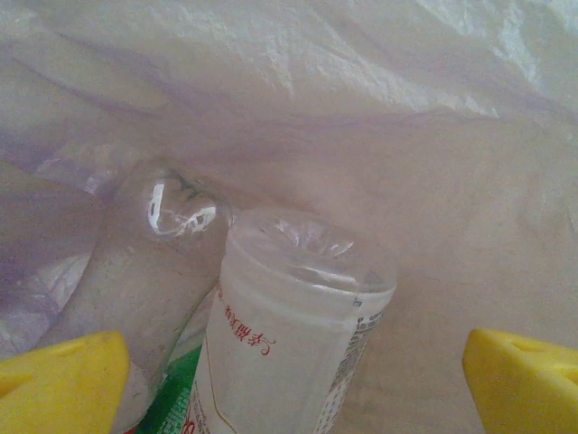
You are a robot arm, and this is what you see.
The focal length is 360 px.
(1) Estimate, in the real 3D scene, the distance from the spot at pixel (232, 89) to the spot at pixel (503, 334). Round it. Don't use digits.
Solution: ten centimetres
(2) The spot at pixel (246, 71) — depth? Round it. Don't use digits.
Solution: eleven centimetres
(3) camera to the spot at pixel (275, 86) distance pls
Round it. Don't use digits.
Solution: eleven centimetres
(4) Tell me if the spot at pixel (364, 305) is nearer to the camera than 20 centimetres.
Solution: yes
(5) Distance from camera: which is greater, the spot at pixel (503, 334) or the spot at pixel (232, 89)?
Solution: the spot at pixel (232, 89)
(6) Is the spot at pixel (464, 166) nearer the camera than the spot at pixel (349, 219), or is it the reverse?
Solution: the spot at pixel (464, 166)
